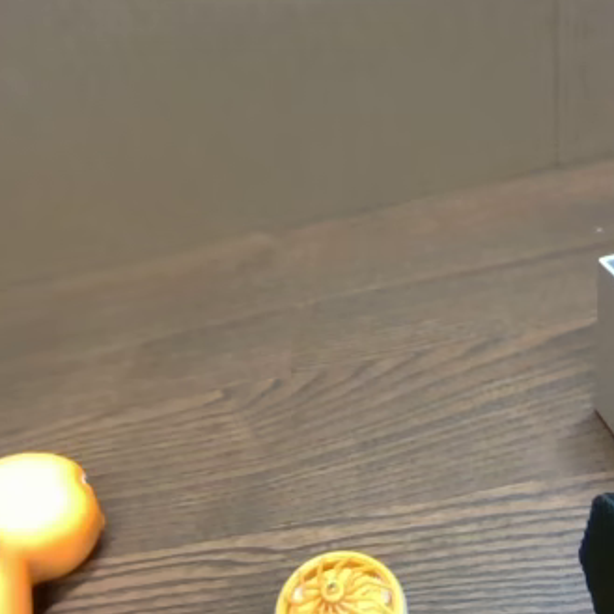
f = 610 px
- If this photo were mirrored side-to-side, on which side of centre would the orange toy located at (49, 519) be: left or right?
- right
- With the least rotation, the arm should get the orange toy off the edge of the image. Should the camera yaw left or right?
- right
